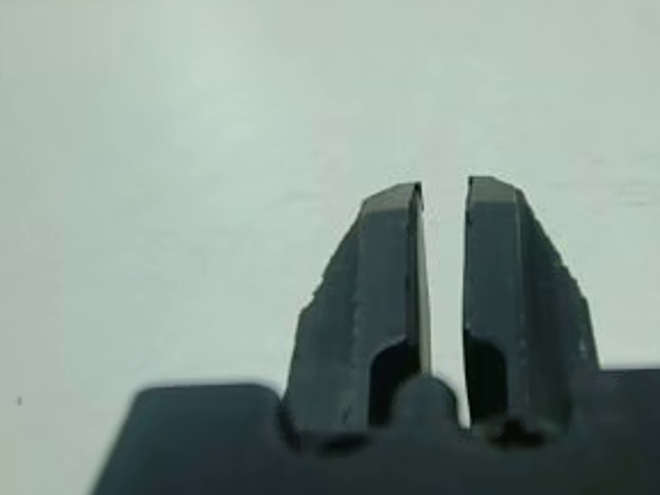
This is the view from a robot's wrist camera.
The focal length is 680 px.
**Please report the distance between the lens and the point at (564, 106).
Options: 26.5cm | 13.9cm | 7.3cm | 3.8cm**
26.5cm

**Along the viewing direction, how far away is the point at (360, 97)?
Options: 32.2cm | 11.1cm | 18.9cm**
32.2cm

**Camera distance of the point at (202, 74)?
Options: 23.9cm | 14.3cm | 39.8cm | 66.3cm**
39.8cm

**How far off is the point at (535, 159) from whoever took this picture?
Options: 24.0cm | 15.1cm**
24.0cm

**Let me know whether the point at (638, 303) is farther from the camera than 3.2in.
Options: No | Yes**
Yes

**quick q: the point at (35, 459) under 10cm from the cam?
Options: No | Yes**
No

